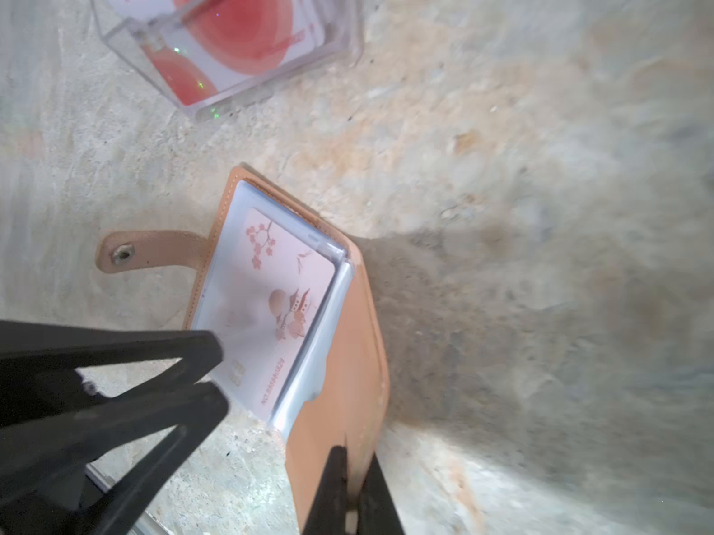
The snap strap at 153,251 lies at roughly 6 inches from the camera.
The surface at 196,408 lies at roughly 4 inches from the camera.
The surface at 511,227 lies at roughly 4 inches from the camera.
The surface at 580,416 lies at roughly 4 inches from the camera.
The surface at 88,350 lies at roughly 4 inches from the camera.
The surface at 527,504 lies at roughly 4 inches from the camera.
